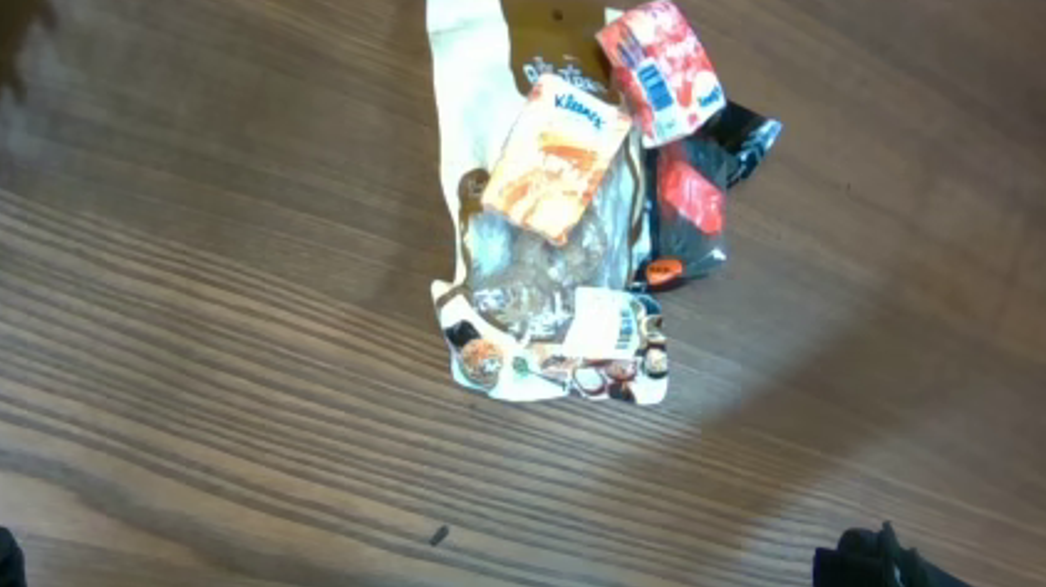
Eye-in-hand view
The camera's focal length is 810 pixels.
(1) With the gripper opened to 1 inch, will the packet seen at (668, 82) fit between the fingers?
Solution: No
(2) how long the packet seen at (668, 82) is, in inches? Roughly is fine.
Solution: 3 inches.
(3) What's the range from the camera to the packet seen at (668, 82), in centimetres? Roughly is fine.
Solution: Its depth is about 43 centimetres.
